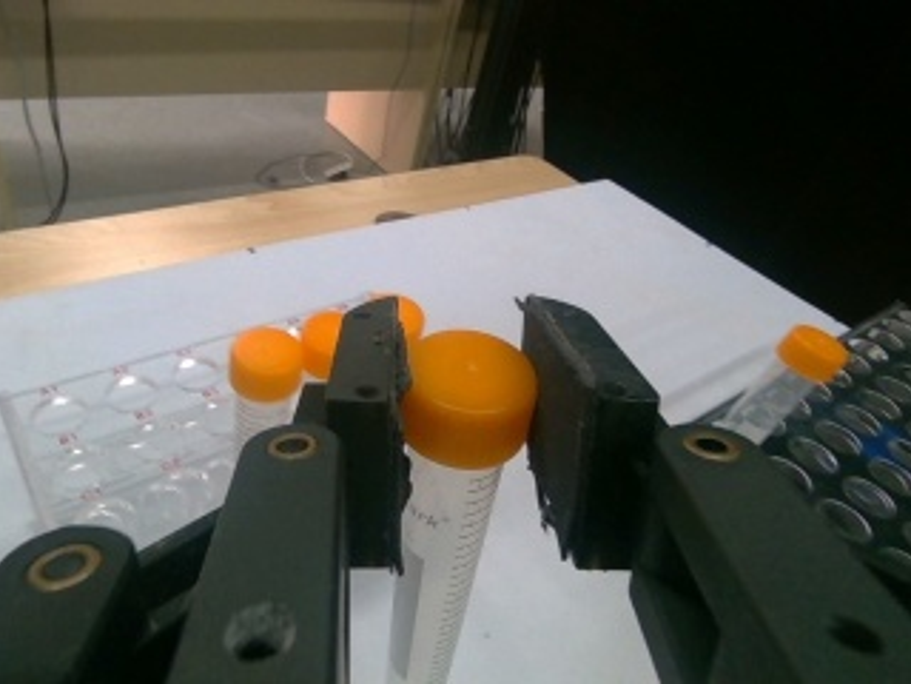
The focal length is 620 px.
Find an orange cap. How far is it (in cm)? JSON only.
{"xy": [471, 397], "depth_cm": 8.7}
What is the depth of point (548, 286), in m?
0.457
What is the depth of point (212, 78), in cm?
146.7
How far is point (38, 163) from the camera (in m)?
1.655
